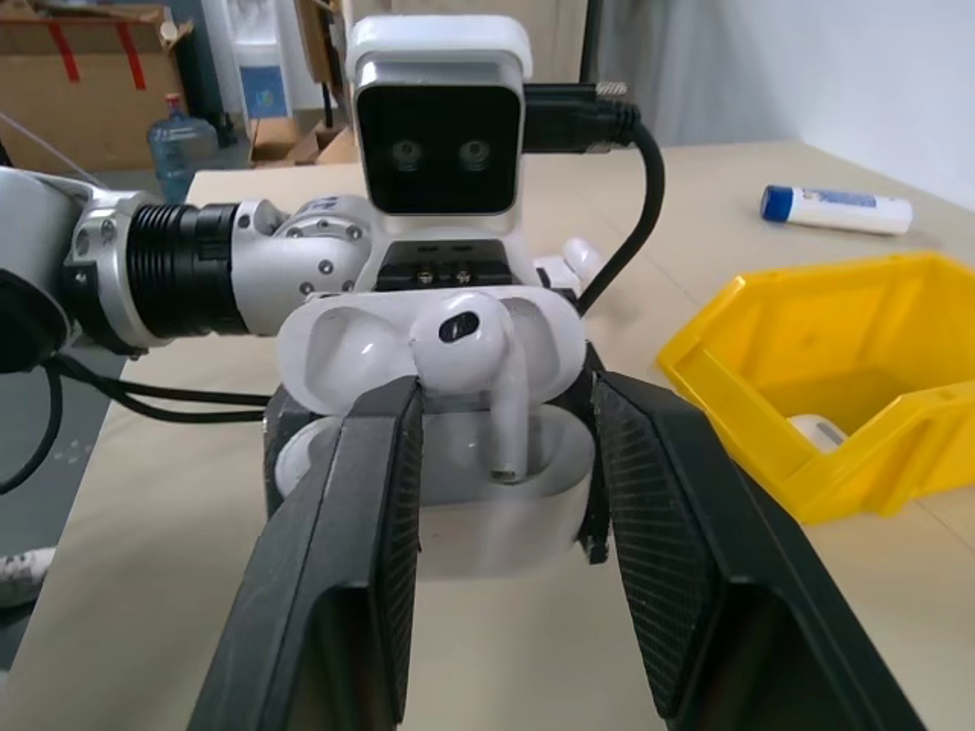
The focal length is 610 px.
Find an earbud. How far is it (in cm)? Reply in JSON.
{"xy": [465, 346], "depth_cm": 9.8}
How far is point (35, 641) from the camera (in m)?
0.225
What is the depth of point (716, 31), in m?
0.991
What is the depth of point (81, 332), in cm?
23.7
